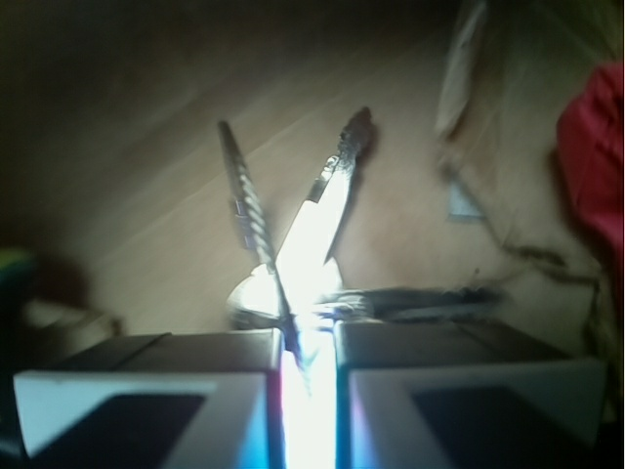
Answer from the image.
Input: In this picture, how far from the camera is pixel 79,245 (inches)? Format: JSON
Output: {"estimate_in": 3.5}
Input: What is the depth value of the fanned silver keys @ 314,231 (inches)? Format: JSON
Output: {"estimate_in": 3.1}
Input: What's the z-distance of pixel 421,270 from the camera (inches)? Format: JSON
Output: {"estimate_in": 2.9}
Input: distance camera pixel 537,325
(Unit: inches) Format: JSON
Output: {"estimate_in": 2.5}
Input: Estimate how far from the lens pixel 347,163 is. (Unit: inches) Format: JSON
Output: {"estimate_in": 3.2}
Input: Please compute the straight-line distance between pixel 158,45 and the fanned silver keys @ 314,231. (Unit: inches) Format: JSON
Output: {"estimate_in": 2.4}
